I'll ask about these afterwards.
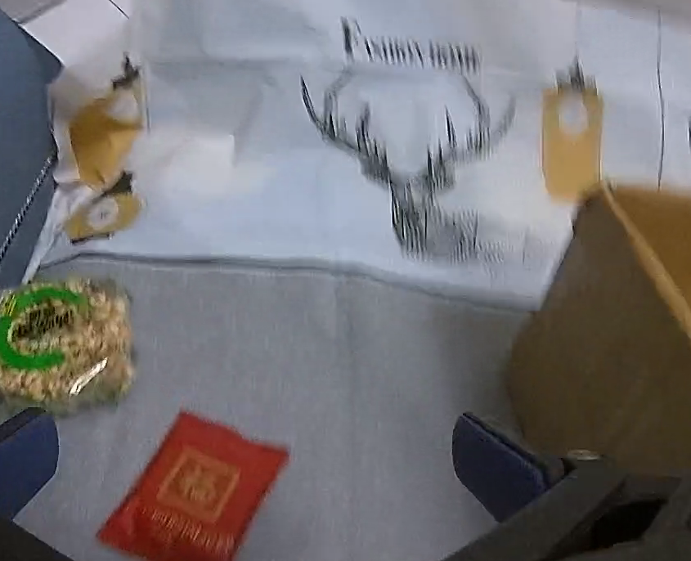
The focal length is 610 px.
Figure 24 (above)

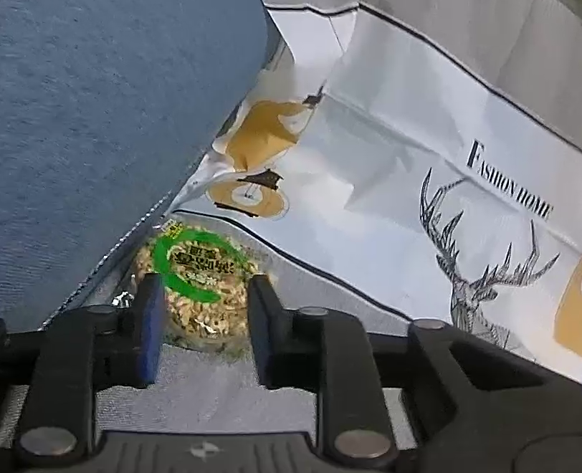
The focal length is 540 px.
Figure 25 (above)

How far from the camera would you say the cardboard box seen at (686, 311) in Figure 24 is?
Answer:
Approx. 197 mm
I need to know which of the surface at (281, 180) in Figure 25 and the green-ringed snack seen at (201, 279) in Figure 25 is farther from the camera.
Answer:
The surface at (281, 180) in Figure 25
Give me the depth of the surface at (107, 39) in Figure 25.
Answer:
Approx. 159 mm
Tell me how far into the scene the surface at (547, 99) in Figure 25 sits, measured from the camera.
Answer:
Approx. 493 mm
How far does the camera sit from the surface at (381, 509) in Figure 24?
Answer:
Approx. 260 mm
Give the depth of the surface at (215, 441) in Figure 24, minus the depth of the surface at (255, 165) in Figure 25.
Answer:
-188 mm
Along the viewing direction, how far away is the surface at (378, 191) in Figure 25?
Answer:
Approx. 499 mm
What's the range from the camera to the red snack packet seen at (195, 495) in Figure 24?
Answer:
Approx. 243 mm
